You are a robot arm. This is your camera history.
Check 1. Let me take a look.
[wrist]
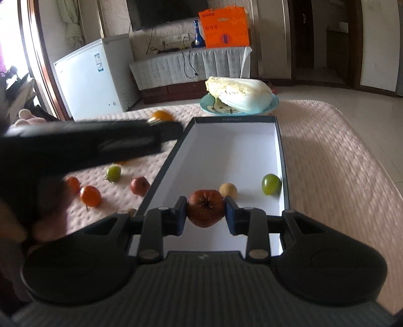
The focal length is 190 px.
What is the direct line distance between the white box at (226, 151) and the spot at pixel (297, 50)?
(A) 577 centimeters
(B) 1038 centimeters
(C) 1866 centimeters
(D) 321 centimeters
(D)
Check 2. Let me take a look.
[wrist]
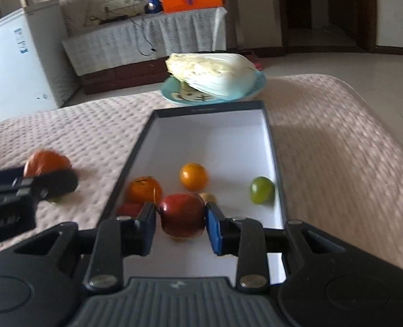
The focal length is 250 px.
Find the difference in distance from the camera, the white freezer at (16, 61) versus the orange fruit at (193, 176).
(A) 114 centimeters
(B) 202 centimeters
(A)
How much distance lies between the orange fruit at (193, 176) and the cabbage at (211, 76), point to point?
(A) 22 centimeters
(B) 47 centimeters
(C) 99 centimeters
(A)
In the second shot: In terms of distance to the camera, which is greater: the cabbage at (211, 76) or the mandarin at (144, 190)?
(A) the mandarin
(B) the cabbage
(B)
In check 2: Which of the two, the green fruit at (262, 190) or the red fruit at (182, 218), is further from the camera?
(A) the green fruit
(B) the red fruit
(A)
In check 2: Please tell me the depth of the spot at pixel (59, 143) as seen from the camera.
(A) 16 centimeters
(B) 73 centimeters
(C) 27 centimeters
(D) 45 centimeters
(D)
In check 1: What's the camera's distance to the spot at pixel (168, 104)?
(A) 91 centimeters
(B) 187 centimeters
(B)
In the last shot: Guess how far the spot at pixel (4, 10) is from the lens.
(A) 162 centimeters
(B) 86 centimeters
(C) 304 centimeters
(A)
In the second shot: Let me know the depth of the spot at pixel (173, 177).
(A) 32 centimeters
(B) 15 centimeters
(A)
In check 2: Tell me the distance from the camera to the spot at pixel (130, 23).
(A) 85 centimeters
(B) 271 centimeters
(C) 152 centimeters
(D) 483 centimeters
(C)
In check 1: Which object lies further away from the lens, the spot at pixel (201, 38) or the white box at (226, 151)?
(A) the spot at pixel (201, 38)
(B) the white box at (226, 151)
(A)
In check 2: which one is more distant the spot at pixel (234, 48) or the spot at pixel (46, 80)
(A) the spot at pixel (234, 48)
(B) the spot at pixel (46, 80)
(A)
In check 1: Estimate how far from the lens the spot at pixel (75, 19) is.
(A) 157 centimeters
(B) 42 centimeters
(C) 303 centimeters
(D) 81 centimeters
(A)
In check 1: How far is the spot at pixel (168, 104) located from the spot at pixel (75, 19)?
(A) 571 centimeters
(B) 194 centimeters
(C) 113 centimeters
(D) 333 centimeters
(B)
